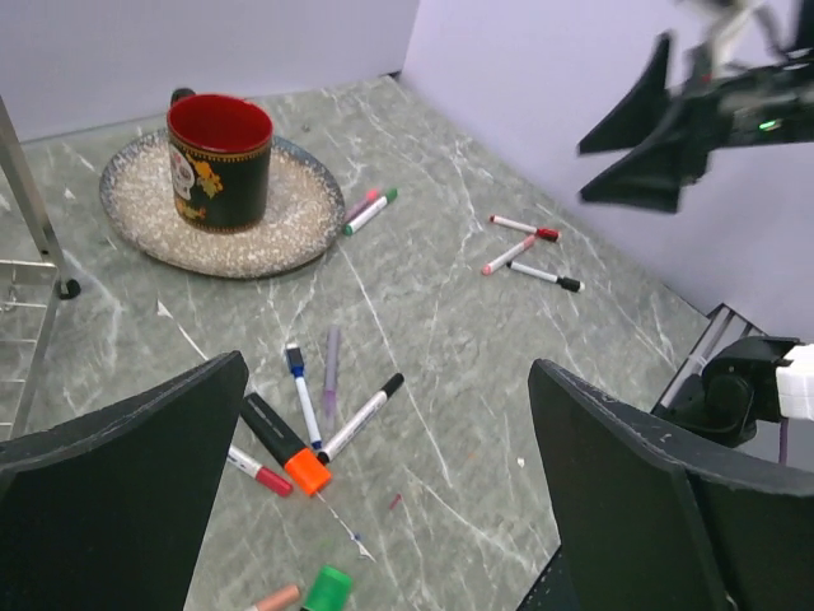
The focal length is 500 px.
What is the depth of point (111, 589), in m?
0.085
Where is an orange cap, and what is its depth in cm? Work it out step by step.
Pixel: (309, 474)
Edge pixels: (293, 455), (322, 487)
Size in pixels = sqrt((322 - 293)**2 + (487 - 455)**2) = 43 px
Physical size ~ 3.6 cm
Depth = focal length * physical size / size in pixels = 500 * 3.6 / 43 = 41.9 cm
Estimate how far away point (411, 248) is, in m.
0.648
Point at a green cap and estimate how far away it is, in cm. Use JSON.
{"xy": [328, 592], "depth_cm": 36.4}
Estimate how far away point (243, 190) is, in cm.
52.9
